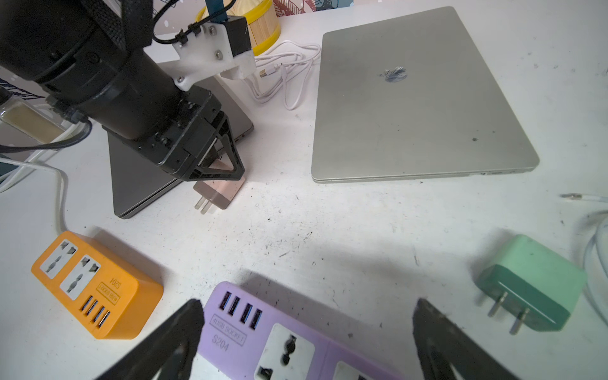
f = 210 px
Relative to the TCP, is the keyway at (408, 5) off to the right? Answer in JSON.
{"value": null}
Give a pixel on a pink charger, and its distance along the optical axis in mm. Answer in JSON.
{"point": [219, 193], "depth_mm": 248}
